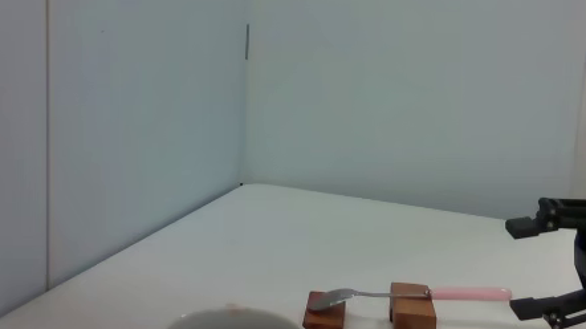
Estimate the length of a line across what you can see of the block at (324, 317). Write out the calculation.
True size ~ 2.9 cm
Edges: (305, 315), (344, 320)
Size in the image = sqrt((344 - 305)**2 + (320 - 315)**2) = 39 px
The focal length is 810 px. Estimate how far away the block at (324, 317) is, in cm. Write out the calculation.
Depth = focal length * true size / size in the image = 810 * 2.9 / 39 = 60.2 cm
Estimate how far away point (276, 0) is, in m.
1.021
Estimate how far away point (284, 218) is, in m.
0.911
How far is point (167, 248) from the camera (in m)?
0.796
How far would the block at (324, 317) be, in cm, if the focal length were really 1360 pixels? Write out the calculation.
Depth = focal length * true size / size in the image = 1360 * 2.9 / 39 = 101.1 cm
